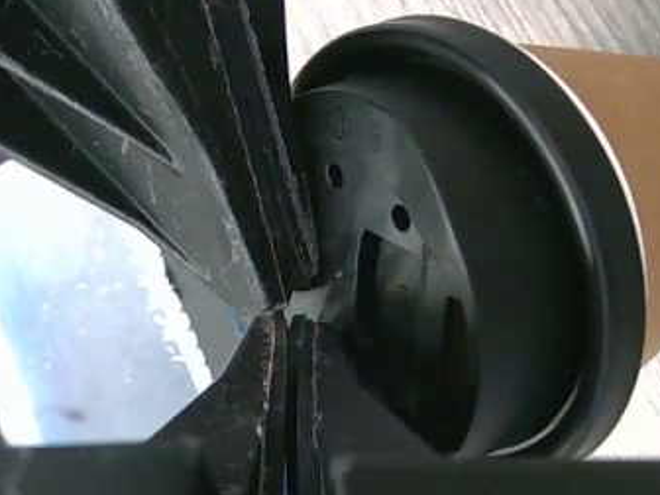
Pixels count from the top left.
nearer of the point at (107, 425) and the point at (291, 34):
the point at (291, 34)
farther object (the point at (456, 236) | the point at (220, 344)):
the point at (220, 344)
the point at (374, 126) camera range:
12.4 centimetres
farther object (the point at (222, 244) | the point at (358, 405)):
the point at (222, 244)
